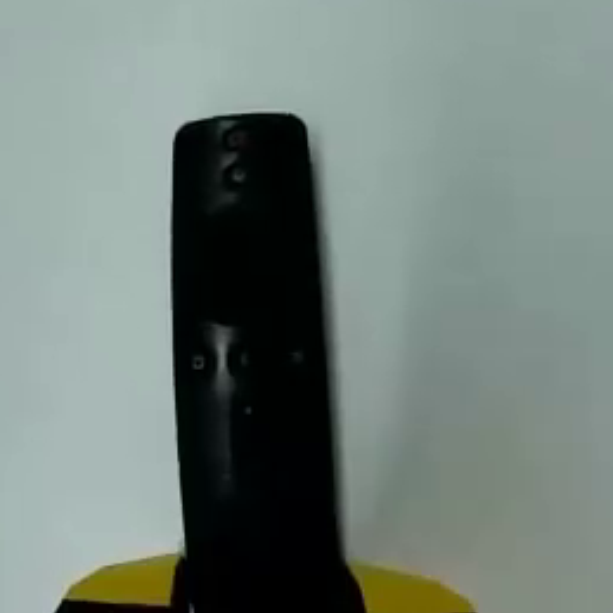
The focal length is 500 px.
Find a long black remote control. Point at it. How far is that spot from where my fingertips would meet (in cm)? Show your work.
Where the fingertips would meet: at (268, 507), depth ≈ 12.4 cm
Long black remote control: at (263, 566), depth ≈ 10.3 cm
Ahead = object depth − fingertip depth = 10.3 − 12.4 = -2.1 cm
Right of the fingertips ≈ -0.1 cm
Down from the fingertips ≈ 0.6 cm
Straight-line distance = √(ahead² + right² + down²) = √((-2.1)² + (-0.1)² + 0.6²) = 2.2 cm
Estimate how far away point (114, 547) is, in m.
0.127
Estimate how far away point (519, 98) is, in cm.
14.3
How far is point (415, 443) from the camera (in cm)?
12.8
